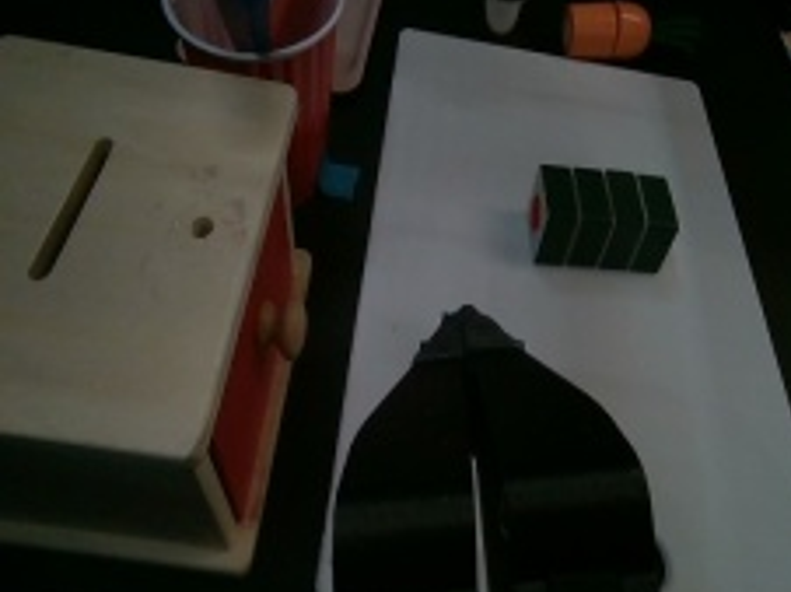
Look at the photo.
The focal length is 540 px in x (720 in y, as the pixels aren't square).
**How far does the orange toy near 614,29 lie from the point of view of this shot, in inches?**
19.4

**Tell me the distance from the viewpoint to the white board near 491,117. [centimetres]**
44.7

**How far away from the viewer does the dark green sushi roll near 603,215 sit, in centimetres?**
34.5

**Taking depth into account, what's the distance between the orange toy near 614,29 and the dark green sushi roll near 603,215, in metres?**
0.206

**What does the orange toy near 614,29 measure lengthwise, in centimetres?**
7.9

